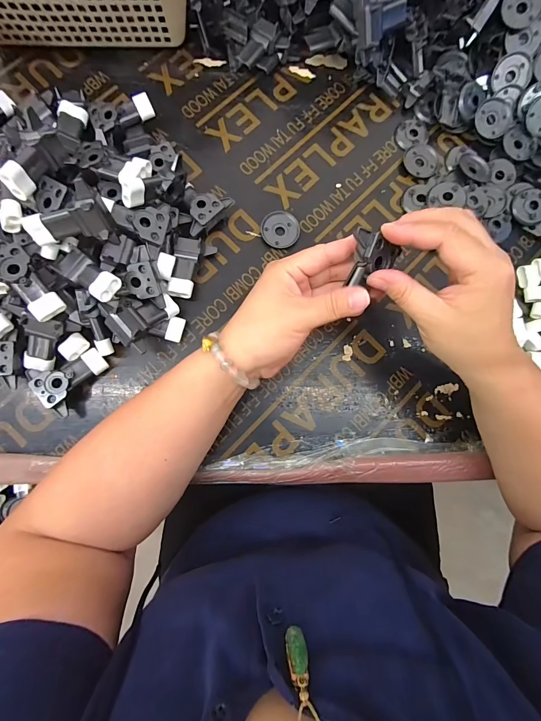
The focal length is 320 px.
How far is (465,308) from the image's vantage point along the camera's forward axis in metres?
0.23

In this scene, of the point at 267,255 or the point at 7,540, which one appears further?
the point at 267,255

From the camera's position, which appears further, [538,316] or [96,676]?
[538,316]

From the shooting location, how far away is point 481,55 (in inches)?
15.64

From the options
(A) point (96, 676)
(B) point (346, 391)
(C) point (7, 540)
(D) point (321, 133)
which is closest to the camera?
(A) point (96, 676)

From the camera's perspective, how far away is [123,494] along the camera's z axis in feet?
0.83

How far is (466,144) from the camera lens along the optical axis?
39.6cm

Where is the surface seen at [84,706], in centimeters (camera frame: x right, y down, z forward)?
(-10.2, 19.0, 17.7)

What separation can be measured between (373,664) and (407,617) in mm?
42

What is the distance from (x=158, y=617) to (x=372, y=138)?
0.53m

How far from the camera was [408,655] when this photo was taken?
188 millimetres

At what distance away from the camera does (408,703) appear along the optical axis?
163mm

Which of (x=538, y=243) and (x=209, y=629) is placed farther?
(x=538, y=243)

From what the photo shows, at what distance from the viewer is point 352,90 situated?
40.3cm

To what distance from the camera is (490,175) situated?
38.4 centimetres

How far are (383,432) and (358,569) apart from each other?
143 millimetres

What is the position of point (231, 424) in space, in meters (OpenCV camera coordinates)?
(-0.042, 0.068, 0.343)

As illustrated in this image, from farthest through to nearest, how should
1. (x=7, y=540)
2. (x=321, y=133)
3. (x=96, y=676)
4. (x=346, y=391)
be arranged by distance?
(x=321, y=133)
(x=346, y=391)
(x=7, y=540)
(x=96, y=676)

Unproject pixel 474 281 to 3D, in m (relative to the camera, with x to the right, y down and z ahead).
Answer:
(0.139, -0.054, 0.219)

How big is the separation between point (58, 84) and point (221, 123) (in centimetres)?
19.2

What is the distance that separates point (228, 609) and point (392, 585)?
0.386 ft

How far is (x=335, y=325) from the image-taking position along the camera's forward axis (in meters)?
0.36

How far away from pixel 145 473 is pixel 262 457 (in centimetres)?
12.3
